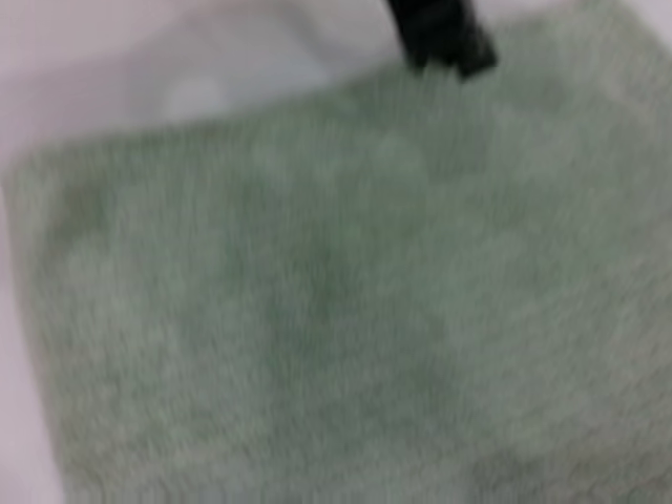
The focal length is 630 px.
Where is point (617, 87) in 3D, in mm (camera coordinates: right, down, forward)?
(151, -91, 352)

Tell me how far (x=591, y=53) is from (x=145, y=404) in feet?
0.980

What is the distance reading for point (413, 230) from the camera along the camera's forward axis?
0.979 ft

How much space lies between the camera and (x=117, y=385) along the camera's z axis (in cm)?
25.0

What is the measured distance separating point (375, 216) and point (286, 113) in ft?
0.239

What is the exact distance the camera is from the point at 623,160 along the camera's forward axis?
0.331 metres

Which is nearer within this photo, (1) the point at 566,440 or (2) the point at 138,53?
(1) the point at 566,440

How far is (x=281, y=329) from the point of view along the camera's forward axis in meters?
0.269

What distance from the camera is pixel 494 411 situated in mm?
258

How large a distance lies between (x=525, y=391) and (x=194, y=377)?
0.443 ft

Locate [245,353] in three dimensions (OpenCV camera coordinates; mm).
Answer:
(-40, 41, 262)

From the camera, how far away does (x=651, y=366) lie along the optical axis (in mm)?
275

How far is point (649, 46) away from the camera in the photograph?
1.208 feet

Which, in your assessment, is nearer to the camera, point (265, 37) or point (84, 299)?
point (84, 299)

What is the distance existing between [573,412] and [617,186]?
0.124m

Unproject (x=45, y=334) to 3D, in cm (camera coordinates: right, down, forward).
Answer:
(-12.1, 3.3, 26.1)

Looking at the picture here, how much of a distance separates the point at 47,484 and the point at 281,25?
0.255 metres

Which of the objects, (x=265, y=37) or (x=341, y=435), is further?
(x=265, y=37)

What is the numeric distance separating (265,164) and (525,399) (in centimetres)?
15.8

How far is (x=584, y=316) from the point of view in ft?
0.940

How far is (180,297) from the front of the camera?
0.271 m
